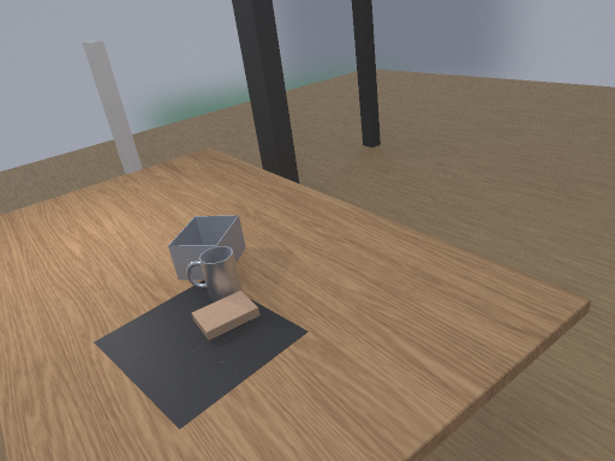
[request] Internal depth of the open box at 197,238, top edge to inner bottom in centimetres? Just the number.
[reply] 8
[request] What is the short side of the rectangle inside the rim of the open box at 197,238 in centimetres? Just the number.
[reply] 11
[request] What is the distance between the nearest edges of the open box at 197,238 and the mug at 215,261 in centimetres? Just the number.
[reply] 2
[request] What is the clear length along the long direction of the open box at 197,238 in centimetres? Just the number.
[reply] 13
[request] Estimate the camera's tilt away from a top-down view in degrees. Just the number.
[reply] 62
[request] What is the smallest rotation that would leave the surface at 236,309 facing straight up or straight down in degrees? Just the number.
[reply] 1
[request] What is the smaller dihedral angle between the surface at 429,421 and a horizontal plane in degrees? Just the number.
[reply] 0
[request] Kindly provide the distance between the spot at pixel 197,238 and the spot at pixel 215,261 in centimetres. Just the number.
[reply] 18
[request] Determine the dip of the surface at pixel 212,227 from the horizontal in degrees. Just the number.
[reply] 90
